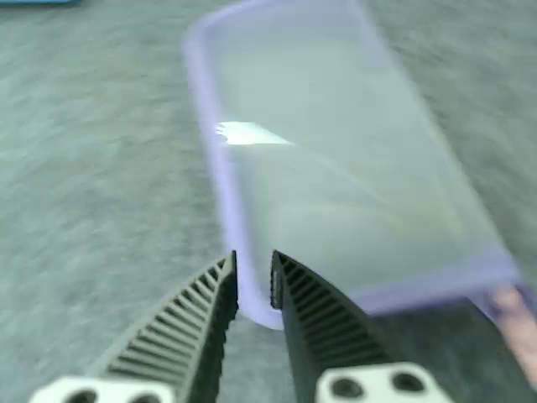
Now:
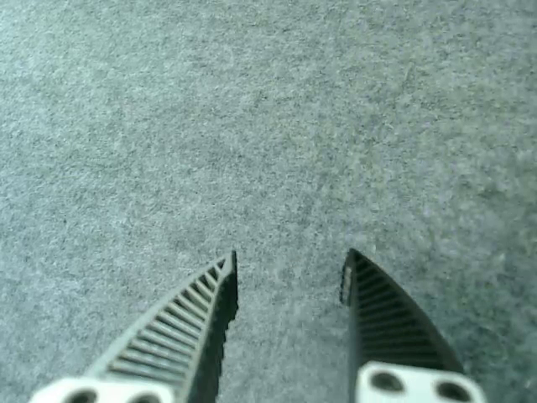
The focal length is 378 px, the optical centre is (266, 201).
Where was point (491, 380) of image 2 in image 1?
hidden
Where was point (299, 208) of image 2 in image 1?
[179, 241]
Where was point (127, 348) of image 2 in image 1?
on the gripper
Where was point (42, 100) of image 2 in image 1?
out of view
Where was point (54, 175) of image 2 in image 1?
out of view
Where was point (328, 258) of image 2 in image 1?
hidden
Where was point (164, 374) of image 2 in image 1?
on the gripper
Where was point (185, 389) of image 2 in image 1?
on the gripper
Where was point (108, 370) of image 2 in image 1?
on the gripper
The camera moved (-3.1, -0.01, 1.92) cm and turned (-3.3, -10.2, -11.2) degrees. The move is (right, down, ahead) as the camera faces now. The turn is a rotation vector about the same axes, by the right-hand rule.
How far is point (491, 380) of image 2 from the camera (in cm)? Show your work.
In image 1: hidden, so can't triangulate
Depth ≈ 15.6 cm
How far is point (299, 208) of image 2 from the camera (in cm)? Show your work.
In image 1: (179, 241)
Lens distortion: small
Corrected for the turn = (179, 241) rotated by (3.3, 10.2, 11.2) degrees = (244, 208)
Parallax in x = 244 − 299 = -55 px
Pixels from centre = 244 − 266 = -22 px
Depth = (focal length × move right − pixels from centre × move ahead) ÷ parallax = (378 × (-3.1) − (-22) × 1.92) ÷ (-55) = (-1171.8 − (-42.24)) ÷ (-55) = -1129.56 ÷ (-55) = 20.5 cm
